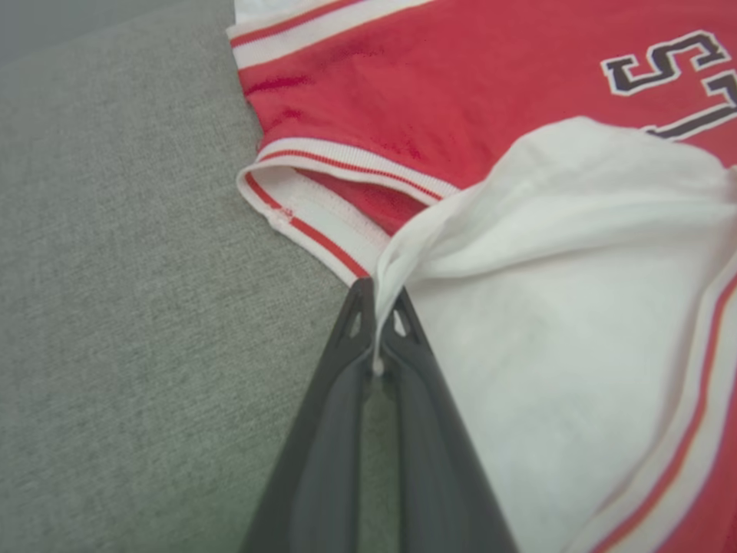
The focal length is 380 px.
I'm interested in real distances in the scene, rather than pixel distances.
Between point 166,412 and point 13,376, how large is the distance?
5.6 centimetres

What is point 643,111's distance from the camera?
15.0 centimetres

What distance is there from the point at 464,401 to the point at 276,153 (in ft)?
0.34

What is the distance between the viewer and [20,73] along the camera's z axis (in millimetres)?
190

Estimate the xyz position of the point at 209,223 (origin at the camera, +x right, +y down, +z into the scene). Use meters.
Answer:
(-0.059, -0.020, 0.137)

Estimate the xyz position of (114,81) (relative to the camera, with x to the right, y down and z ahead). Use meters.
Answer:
(-0.126, -0.096, 0.176)

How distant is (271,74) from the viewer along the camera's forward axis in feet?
0.51

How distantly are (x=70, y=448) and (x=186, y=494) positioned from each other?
3.9cm

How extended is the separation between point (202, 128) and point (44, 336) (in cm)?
9.8

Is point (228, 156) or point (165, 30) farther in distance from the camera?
point (165, 30)

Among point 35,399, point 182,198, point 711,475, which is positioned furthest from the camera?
point 182,198

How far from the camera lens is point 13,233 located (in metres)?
0.14

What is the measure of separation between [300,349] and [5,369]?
3.89 inches

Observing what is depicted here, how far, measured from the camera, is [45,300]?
0.13 m

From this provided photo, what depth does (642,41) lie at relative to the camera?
0.560 feet

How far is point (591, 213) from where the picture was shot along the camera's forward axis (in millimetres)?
117

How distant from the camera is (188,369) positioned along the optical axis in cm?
11.7

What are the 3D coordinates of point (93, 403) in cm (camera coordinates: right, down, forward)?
(-8.5, 3.9, 11.4)

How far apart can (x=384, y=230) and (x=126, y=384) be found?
0.10 meters

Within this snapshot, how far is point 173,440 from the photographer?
0.11 m

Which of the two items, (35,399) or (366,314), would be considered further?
(35,399)

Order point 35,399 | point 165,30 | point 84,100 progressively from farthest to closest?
point 165,30 → point 84,100 → point 35,399
